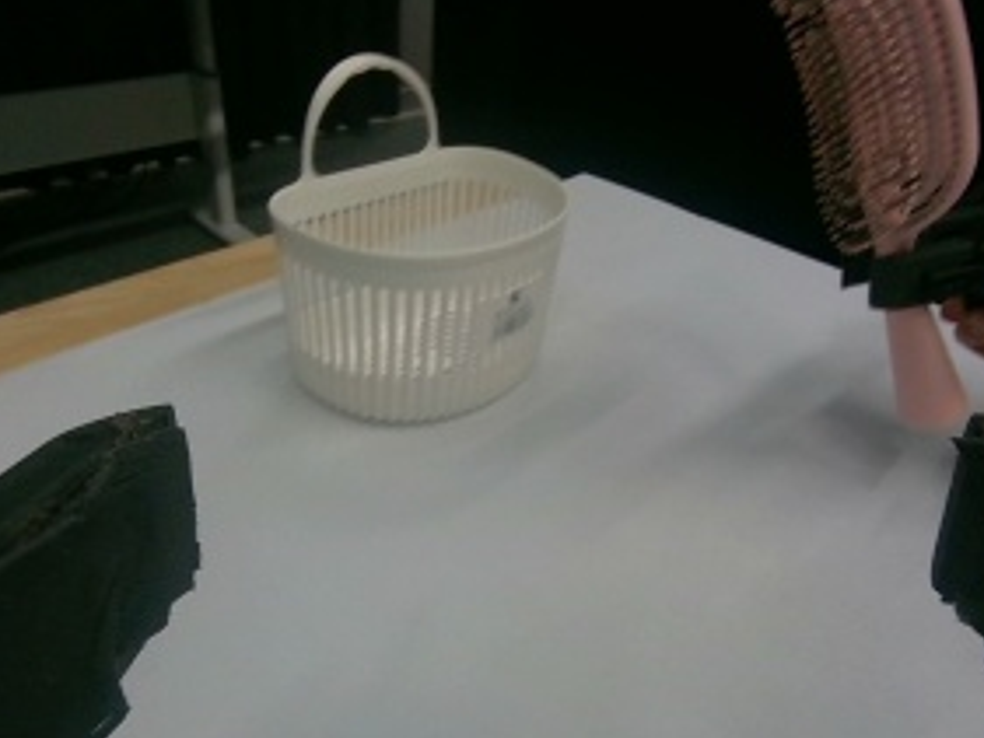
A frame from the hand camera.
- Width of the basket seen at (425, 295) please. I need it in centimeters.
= 14.7
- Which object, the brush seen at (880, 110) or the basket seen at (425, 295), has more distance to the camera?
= basket
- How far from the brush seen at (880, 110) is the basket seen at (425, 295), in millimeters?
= 194
